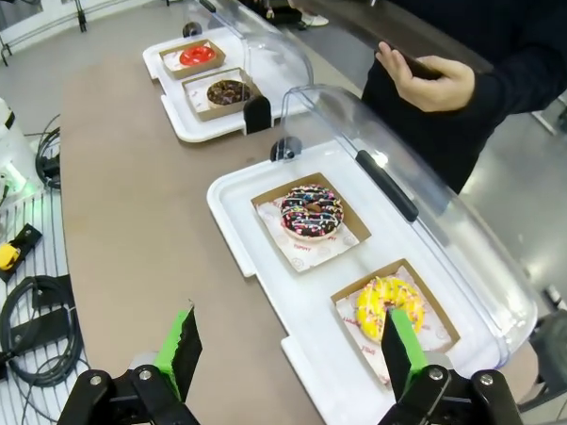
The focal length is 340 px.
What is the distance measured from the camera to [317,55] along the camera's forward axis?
2.549m

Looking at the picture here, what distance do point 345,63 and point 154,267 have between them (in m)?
2.480

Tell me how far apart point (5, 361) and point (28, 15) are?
4.163 metres

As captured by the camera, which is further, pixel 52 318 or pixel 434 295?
pixel 52 318

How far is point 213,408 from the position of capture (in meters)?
0.366

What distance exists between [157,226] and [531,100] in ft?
1.942

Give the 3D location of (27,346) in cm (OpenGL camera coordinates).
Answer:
(-50.1, -25.7, -49.4)

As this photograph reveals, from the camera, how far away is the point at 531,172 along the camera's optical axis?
195.2 cm

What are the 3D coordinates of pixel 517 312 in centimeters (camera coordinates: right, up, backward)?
(22.9, -9.6, -26.7)

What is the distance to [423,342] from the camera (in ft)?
1.353

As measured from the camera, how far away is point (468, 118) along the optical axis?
0.361 meters

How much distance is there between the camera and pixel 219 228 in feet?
1.617

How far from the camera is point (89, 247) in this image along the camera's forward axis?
19.25 inches

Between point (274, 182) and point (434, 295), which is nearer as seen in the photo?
point (434, 295)

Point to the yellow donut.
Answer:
(387, 303)

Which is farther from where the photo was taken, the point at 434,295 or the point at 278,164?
the point at 278,164

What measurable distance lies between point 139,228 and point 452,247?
44.9 cm

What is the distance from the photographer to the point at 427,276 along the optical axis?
0.480m
